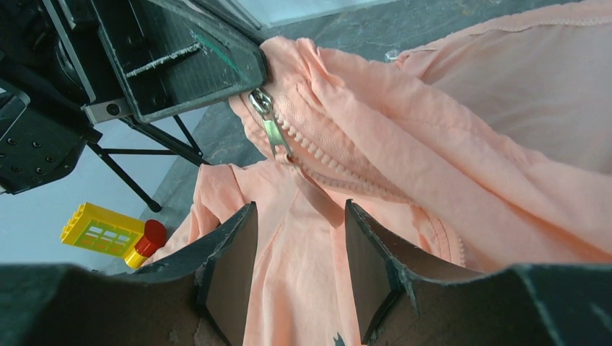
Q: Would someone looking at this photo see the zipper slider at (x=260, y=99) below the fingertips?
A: No.
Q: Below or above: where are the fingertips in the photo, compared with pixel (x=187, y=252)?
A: The fingertips appear above pixel (x=187, y=252) in the photo.
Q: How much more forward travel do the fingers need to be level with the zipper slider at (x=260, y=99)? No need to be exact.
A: Roughly 1 in ahead of the tips.
